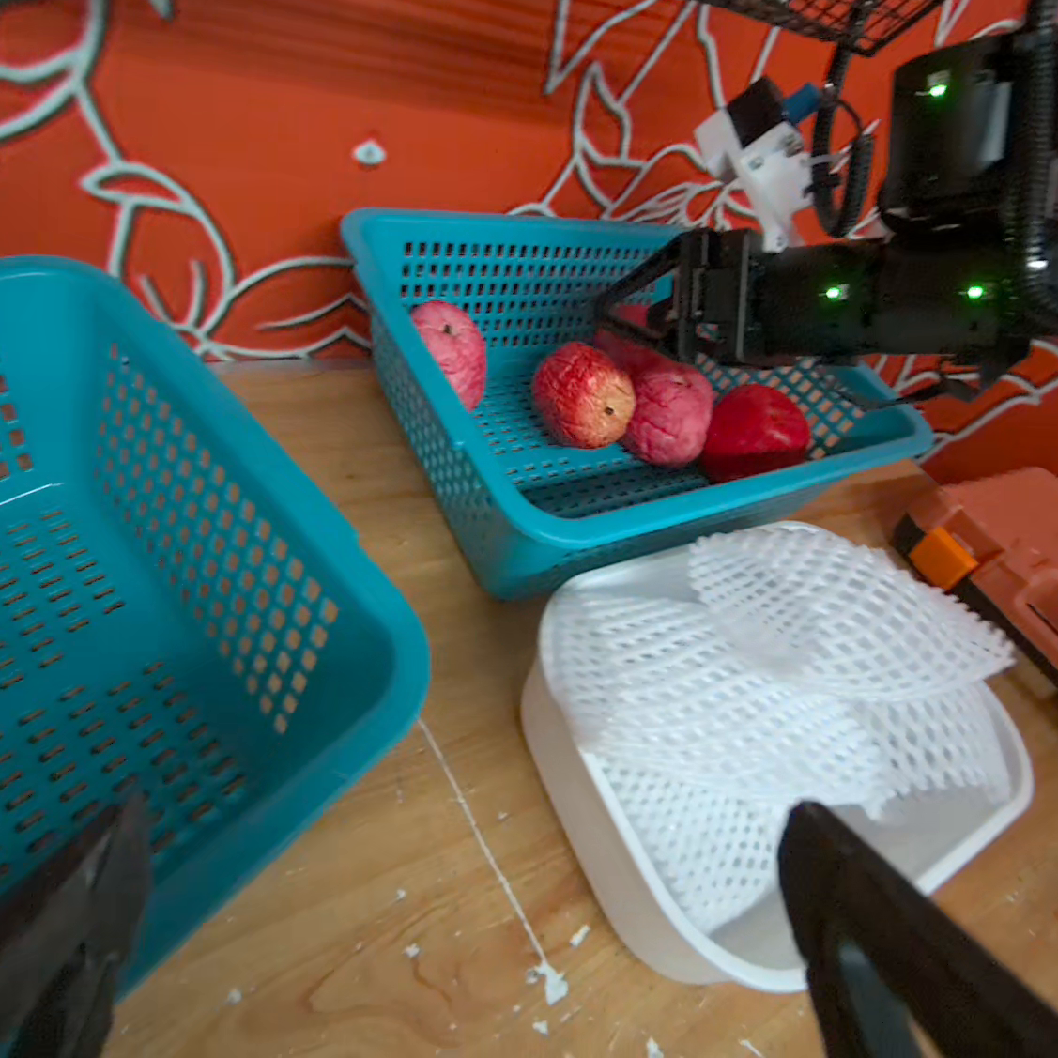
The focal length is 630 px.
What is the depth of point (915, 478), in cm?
59.5
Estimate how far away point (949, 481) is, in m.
0.668
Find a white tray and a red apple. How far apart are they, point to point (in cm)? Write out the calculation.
White tray: pixel (937, 829), depth ≈ 27.5 cm
Red apple: pixel (580, 383), depth ≈ 43.4 cm
Offset across the image ≈ 24.0 cm
Depth offset = 43.4 − 27.5 = 15.9 cm
Total distance = √(offset across the image² + depth offset²) = √(24.0² + 15.9²) = 28.8 cm
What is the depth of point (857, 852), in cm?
8.1
